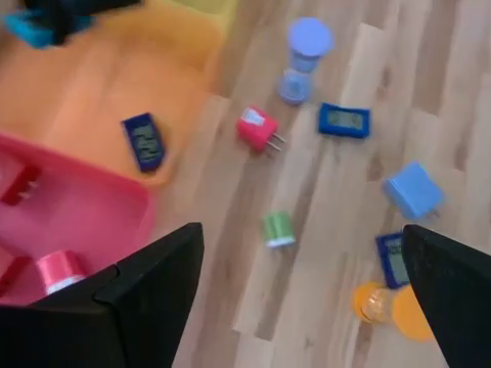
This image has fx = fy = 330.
[request] If a tool sweeps the green roll rightward in the camera image, does the green roll get closer to the lavender block at 413,191?
A. no
B. yes
[reply] B.
[request] If you tore the picture into two strips with a vertical tear separating the lavender block at 413,191 from the green roll, which strip would the green roll be on, the right or left strip?
A. left
B. right
[reply] A.
[request] If the blue rectangle had to be moved to sit on the centre marker, should it go right or left?
A. left
B. right
[reply] A.
[request] If a card slides sideways across the lens and the pink block at 257,130 is still visible after the blue rectangle is hidden, which side did the card come from, right or left?
A. left
B. right
[reply] B.
